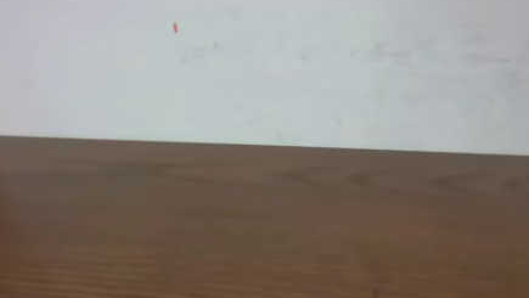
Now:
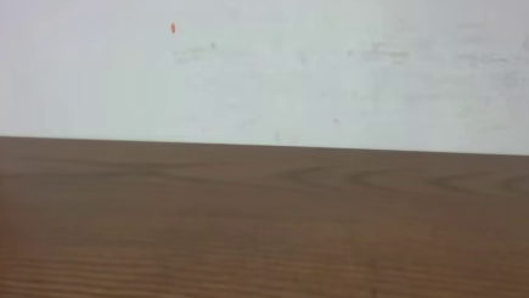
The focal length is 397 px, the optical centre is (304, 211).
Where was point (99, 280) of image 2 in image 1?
[101, 279]
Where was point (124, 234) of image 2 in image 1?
[126, 233]
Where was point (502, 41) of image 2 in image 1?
[505, 42]
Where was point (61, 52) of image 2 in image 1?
[63, 52]
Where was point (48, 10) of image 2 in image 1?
[50, 9]
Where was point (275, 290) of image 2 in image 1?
[277, 290]
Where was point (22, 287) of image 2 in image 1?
[24, 287]
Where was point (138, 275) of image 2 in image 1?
[140, 275]
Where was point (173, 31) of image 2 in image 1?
[175, 30]
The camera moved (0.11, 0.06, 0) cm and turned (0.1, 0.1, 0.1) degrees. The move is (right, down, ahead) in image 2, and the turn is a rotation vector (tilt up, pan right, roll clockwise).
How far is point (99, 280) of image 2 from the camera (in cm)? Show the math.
Same point in image 1: (101, 279)
Lens distortion: small
Corrected for the turn = (101, 279) rotated by (-0.1, -0.1, -0.1) degrees = (100, 280)
Disparity in x = 100 − 99 = 1 px, too small to triangulate
Depth ≈ 35.4 cm
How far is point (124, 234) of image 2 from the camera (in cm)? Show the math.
Same point in image 1: (126, 233)
Lens distortion: small
Corrected for the turn = (126, 233) rotated by (-0.1, -0.1, -0.1) degrees = (125, 234)
Disparity in x = 125 − 124 = 1 px, too small to triangulate
Depth ≈ 41.5 cm
